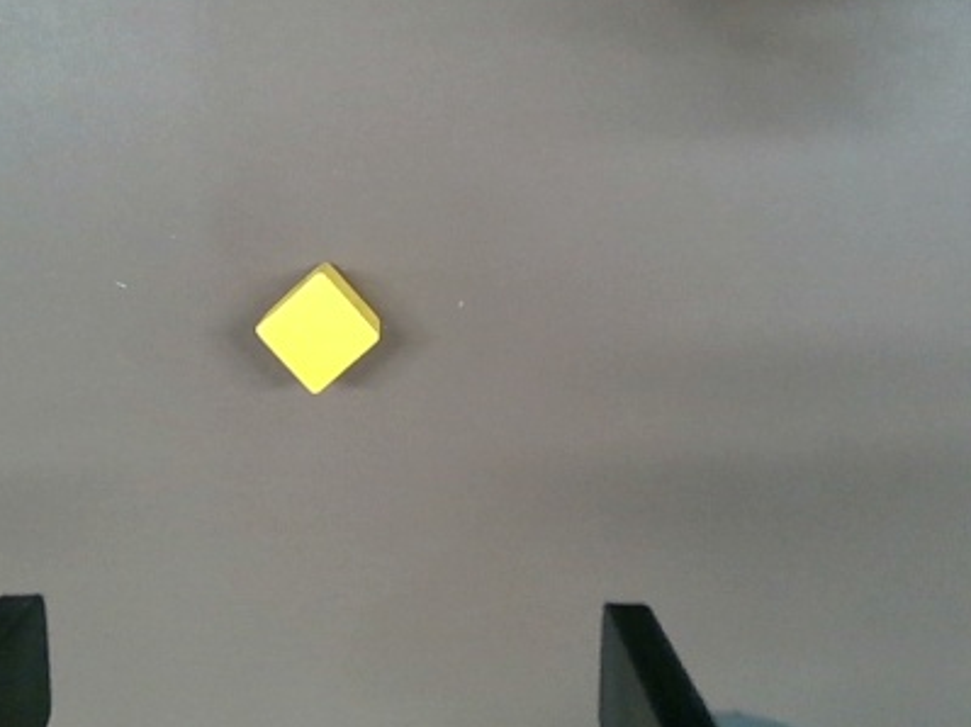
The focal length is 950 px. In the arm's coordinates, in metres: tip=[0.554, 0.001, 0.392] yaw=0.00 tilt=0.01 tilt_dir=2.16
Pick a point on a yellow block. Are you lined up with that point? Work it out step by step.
Yellow block: pixel (322, 327)
Where the gripper would land: (371, 323)
Error right in the picture ≈ -0.026 m
Error up in the picture ≈ -0.001 m
Picture right, in the arm's axes = (cos(yaw), sin(yaw)) = (cos(0.00), sin(0.00)) = (1.000, 0.000)
Picture up, in the arm's axes = (-sin(yaw), cos(yaw)) = (0.000, 1.000)
Move = error right × picture right + error up × picture up = -0.026 × (1.000, 0.000) + (-0.001) × (0.000, 1.000) = (-0.026, -0.001) m
New position = tip + move = (0.554, 0.001) + (-0.026, -0.001) = (0.528, 0.000) m
Distance to move = √((-0.026)² + (-0.001)²) = 0.026 m
Lined up (within 0.02 m)? 0.026 ≥ 0.02, so no
